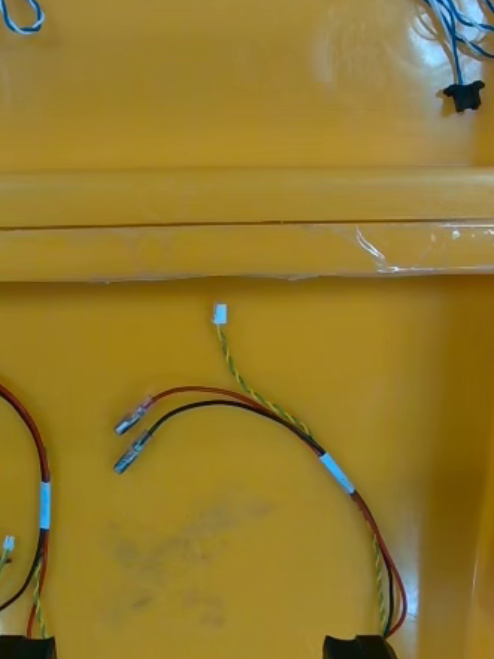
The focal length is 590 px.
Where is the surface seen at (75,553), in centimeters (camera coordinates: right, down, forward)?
(-7.9, 10.4, 26.1)

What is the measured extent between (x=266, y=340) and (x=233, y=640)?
15.2 centimetres

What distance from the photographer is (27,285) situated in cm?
23.6

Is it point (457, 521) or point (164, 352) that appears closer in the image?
point (164, 352)

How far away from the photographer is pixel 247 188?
0.177m

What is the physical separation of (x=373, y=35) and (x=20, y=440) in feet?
0.715

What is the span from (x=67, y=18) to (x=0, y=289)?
10.6cm

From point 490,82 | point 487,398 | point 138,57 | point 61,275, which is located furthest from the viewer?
point 487,398

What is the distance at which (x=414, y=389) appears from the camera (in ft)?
0.879

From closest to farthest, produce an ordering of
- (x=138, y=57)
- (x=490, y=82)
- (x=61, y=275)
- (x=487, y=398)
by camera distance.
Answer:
(x=61, y=275) < (x=138, y=57) < (x=490, y=82) < (x=487, y=398)

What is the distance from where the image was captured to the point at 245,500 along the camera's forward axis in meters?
0.268

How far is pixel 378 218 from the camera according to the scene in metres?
0.184

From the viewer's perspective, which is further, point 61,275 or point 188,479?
point 188,479

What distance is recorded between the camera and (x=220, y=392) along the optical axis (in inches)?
10.08

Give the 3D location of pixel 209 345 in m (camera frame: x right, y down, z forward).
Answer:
(-0.016, 0.007, 0.251)

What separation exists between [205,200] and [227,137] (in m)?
0.070

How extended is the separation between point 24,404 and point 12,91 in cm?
12.5

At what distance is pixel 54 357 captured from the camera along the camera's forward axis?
24.2cm

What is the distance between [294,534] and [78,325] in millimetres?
139

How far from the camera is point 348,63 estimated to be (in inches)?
9.32

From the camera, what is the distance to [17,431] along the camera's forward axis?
0.246m

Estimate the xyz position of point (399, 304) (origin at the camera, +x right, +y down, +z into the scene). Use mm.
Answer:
(64, -10, 259)

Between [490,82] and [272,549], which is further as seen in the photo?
[272,549]
